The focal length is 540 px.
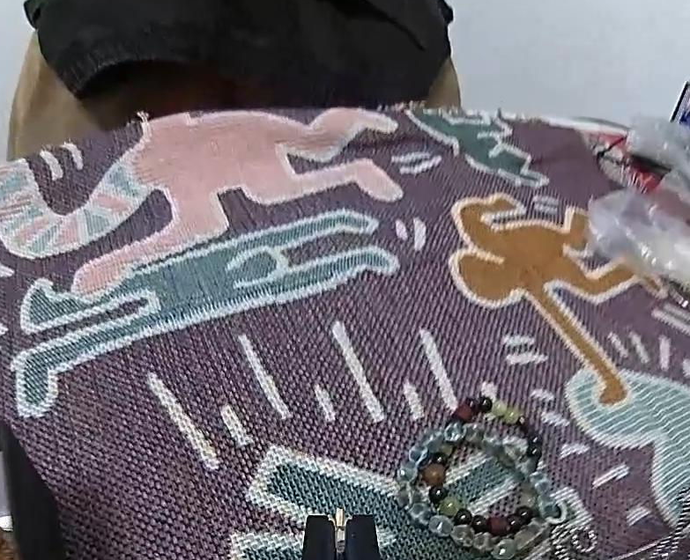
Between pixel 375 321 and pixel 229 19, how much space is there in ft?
1.386

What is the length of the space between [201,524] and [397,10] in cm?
56.9

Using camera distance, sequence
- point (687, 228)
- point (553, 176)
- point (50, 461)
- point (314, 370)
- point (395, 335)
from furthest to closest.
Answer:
point (553, 176) → point (687, 228) → point (395, 335) → point (314, 370) → point (50, 461)

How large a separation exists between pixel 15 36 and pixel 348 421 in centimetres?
153.7

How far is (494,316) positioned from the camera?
0.305 metres

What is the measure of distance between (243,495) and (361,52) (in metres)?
0.494

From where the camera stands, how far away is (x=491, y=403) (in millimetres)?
246

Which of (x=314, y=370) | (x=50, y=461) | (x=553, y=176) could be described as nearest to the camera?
(x=50, y=461)

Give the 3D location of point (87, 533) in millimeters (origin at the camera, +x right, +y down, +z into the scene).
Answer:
(-102, 95, 178)

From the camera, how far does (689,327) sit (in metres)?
0.332

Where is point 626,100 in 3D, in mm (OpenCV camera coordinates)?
(520, -362, 891)

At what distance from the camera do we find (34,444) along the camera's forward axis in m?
0.203

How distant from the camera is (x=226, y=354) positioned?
0.839 ft

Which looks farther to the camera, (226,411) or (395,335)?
(395,335)

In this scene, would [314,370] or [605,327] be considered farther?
[605,327]

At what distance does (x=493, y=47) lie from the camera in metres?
1.172

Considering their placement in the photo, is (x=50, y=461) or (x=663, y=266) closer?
(x=50, y=461)

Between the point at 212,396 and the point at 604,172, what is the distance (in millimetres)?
439

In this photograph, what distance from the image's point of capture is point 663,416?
26.3cm

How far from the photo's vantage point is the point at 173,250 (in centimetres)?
31.3

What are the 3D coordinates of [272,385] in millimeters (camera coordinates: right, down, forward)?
(-33, 48, 246)

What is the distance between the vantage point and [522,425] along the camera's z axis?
24.2 centimetres

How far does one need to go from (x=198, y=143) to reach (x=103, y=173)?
71 mm
